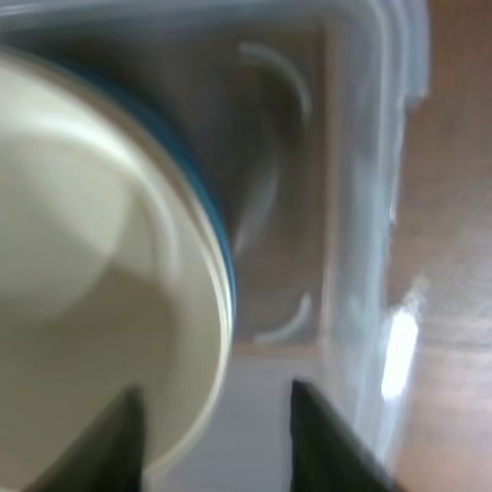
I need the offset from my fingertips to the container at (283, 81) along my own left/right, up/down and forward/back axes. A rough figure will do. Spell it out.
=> Right by one inch; up by two inches; forward by five inches.
